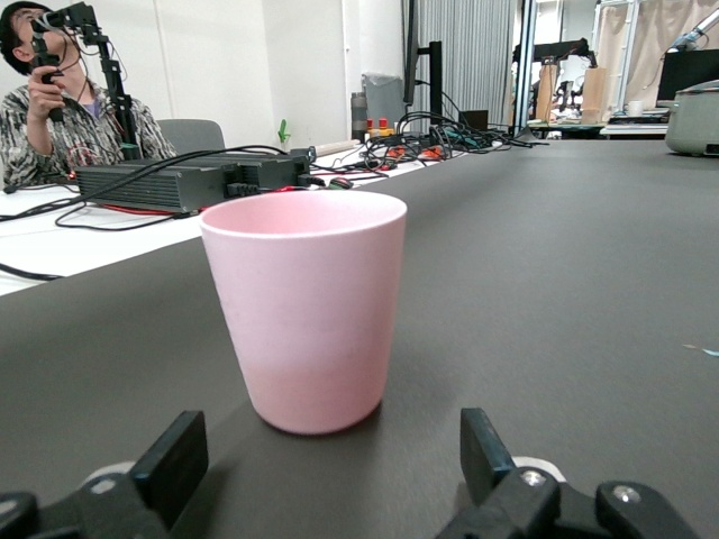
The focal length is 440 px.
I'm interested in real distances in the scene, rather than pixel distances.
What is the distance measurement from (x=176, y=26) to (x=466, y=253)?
2506 millimetres

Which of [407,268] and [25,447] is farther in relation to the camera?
[407,268]

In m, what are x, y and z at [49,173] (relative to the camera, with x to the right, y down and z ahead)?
(-0.899, -0.290, 1.238)

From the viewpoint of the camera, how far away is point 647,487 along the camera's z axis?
0.318ft

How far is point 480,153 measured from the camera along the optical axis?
3.962 feet

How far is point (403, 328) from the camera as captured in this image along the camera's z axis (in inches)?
9.67

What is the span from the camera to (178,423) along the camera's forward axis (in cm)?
13.9

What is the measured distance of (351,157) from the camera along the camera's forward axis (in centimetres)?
127.5

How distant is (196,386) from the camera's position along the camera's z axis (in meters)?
0.20

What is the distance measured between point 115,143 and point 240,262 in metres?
1.59

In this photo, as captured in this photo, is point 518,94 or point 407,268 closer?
point 407,268

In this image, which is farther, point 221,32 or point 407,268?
point 221,32

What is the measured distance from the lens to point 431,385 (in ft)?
0.63

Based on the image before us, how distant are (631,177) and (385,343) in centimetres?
74.4

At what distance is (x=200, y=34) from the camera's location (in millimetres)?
2370

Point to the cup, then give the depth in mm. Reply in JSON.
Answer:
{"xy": [305, 320], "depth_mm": 137}

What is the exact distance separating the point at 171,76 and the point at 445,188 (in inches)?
83.94

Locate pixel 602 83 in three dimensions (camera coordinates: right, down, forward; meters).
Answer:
(1.517, -1.208, 2.733)
